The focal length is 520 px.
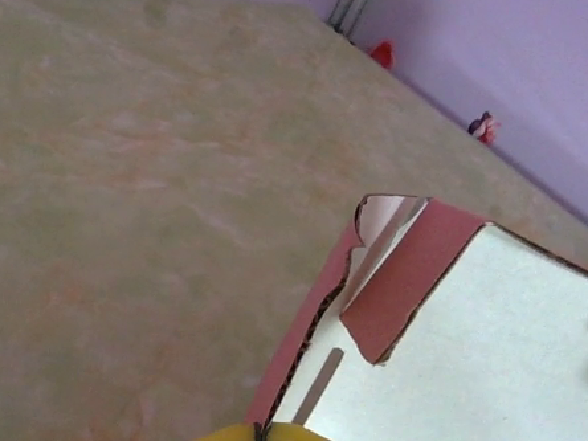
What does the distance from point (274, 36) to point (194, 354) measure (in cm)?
42.3

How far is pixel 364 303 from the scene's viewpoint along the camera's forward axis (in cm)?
10.9

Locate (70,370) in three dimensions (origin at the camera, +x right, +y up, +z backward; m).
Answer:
(-0.085, -0.057, -0.189)

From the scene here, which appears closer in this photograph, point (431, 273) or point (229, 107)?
point (431, 273)

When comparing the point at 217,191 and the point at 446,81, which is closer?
the point at 217,191

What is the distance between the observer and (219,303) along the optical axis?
0.815 feet

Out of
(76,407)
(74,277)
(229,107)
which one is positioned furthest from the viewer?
(229,107)

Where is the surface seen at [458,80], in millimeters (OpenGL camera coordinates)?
(211, 179, -701)

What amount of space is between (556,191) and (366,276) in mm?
628

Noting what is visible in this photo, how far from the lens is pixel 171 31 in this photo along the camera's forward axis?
1.502 feet

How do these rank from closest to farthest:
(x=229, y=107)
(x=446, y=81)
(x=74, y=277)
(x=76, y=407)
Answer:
(x=76, y=407) → (x=74, y=277) → (x=229, y=107) → (x=446, y=81)

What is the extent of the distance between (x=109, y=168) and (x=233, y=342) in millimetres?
124

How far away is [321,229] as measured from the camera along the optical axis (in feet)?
1.098

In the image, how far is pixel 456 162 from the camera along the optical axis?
0.522 metres

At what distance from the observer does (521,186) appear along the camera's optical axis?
21.83 inches

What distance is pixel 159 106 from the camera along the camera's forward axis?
1.173 feet

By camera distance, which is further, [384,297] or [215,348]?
[215,348]

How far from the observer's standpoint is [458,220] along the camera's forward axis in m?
0.101

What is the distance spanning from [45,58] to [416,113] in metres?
0.377

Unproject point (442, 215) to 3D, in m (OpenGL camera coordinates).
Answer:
(0.029, 0.001, -0.104)

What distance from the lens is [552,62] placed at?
63.3 cm

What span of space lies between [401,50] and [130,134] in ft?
1.688
